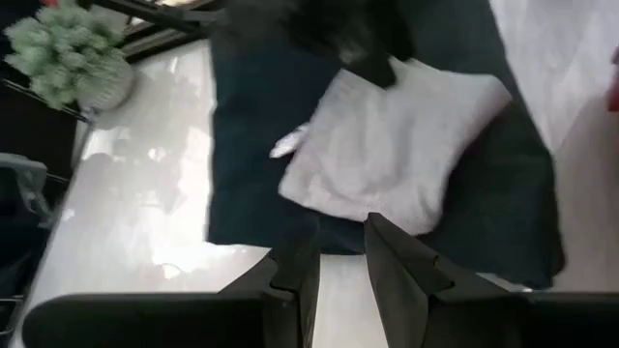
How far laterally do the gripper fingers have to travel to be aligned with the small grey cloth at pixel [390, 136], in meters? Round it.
right 0.04 meters

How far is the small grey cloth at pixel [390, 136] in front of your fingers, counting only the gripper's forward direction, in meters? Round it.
0.11 meters

